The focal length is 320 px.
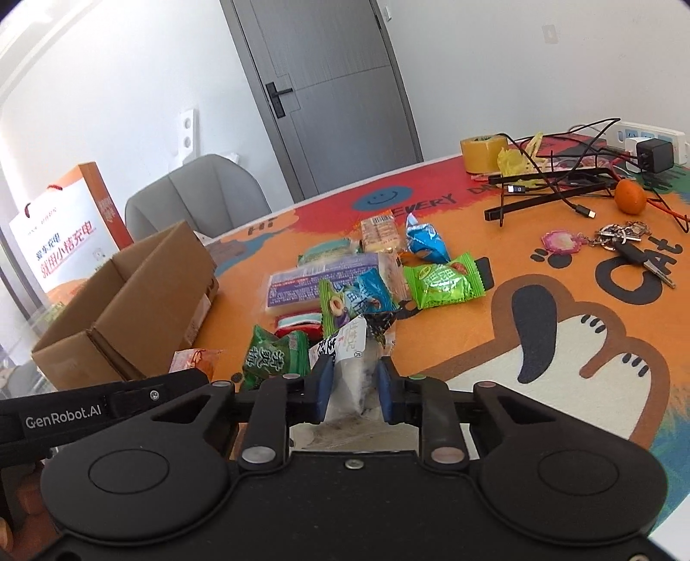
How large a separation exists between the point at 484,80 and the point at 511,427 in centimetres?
121.0

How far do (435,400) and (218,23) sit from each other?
2.14 m

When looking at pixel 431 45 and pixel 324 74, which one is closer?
pixel 431 45

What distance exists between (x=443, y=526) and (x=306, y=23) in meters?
2.09

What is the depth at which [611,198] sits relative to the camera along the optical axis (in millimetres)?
293

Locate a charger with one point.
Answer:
(651, 156)

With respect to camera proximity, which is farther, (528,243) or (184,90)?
(184,90)

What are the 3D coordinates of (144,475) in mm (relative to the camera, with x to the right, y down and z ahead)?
(-39, 35, 42)

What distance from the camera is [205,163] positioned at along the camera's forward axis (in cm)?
93.6

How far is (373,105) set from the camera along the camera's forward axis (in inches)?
68.49

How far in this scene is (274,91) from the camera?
5.241ft

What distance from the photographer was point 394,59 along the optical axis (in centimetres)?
159.2

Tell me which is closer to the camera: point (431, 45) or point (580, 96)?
point (580, 96)

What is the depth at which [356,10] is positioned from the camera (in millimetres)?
1399

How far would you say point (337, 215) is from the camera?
0.48 meters

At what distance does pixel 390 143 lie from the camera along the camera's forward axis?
74.05 inches

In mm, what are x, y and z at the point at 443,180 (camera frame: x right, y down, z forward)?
(139, -162, 473)

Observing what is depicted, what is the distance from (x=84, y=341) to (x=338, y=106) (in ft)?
6.22

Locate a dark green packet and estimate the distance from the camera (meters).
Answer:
(274, 356), 0.209 meters

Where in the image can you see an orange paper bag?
(65, 233)
